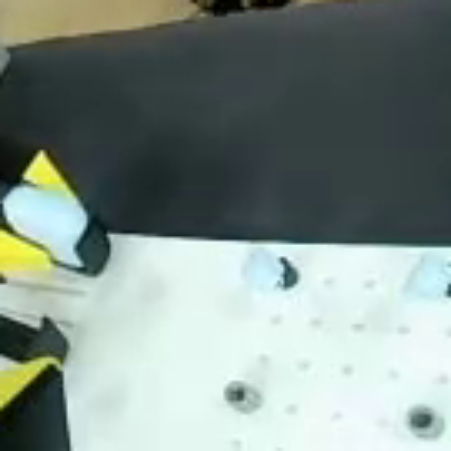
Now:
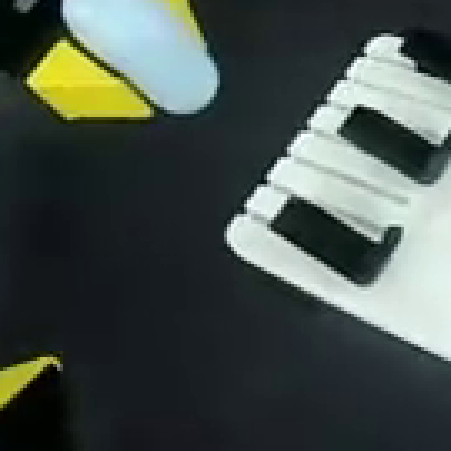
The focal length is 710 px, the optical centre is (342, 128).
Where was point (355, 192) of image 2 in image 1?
hidden
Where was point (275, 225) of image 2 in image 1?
out of view
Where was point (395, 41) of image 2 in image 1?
hidden
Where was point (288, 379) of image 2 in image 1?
out of view
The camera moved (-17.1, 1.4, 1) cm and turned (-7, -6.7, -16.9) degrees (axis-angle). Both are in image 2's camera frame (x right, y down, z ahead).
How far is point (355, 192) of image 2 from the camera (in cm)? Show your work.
In image 1: hidden, so can't triangulate
Depth ~ 35.6 cm
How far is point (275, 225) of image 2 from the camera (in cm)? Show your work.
In image 1: out of view, so can't triangulate
Depth ~ 32.7 cm
